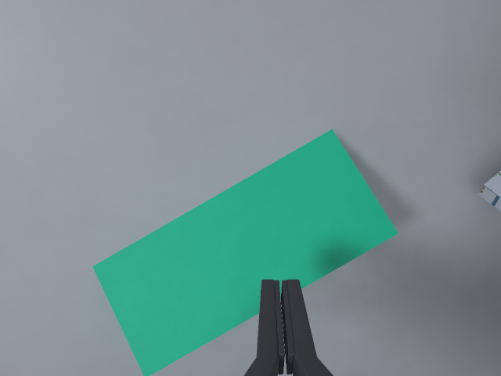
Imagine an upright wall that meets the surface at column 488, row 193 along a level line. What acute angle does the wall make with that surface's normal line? 89°
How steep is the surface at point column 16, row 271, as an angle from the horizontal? 0°
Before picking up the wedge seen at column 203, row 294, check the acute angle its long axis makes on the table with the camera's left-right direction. 28°
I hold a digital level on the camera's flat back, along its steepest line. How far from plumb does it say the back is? 67°
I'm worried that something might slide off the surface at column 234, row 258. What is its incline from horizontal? 32°
